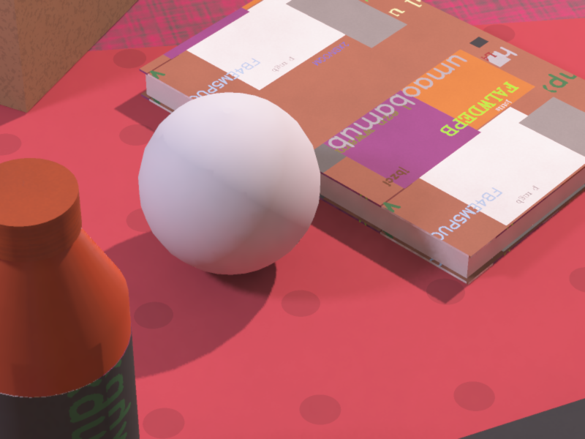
Operator: Depth check: which is nearer the camera, the spot at (53, 0) or the ball at pixel (229, 183)? Tell me briefly.
Robot: It's the ball at pixel (229, 183).
Operator: Which is nearest the camera out of the spot at (144, 366) and the spot at (365, 59)? Tell me briefly.
Robot: The spot at (144, 366) is nearer.
Operator: How much distance separates the camera from the spot at (229, 137)? Tell me briefly.
Robot: I'd estimate 0.643 metres.
Operator: How much distance separates the camera from the spot at (322, 403)? Tell me briefly.
Robot: 0.634 metres from the camera.
Operator: Which is closest to the camera between the spot at (210, 263) and the spot at (395, 25)? Tell me briefly.
Robot: Looks like the spot at (210, 263).
